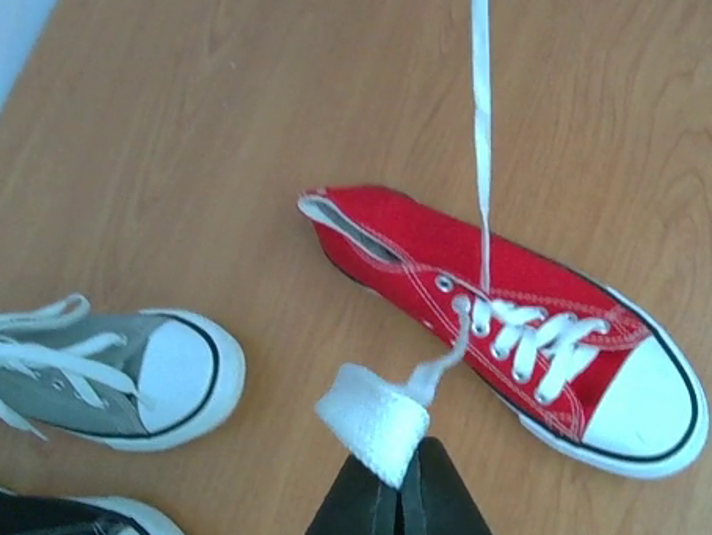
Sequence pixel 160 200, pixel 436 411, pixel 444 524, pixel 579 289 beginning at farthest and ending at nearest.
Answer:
pixel 160 200 → pixel 436 411 → pixel 579 289 → pixel 444 524

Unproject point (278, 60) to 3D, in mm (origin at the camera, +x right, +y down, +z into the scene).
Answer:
(-61, -163, 484)

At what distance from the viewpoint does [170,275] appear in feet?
1.51

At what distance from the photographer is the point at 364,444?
78 millimetres

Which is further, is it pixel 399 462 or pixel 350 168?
pixel 350 168

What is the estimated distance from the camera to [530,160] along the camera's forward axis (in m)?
0.40

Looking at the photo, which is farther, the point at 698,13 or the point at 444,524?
the point at 698,13

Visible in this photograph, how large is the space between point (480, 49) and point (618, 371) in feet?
0.80

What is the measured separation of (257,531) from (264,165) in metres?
0.25

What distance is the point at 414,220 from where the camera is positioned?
36.3cm

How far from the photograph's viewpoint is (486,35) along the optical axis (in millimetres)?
426

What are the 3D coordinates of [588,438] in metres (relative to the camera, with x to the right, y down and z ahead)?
(0.118, 0.086, 0.304)

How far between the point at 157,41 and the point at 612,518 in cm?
49.5

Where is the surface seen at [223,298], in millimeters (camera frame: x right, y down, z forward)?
(-93, 22, 440)

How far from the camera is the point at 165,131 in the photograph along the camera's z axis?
19.63 inches

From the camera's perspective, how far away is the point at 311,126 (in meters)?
0.46

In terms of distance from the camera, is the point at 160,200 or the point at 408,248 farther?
the point at 160,200

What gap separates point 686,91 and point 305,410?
1.047ft

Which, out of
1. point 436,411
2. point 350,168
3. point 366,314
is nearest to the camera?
point 436,411

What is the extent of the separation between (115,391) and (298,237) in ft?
0.50

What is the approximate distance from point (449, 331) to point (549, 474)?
0.10 metres

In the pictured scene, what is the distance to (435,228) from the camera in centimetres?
36.0

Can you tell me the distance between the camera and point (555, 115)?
40.0 centimetres
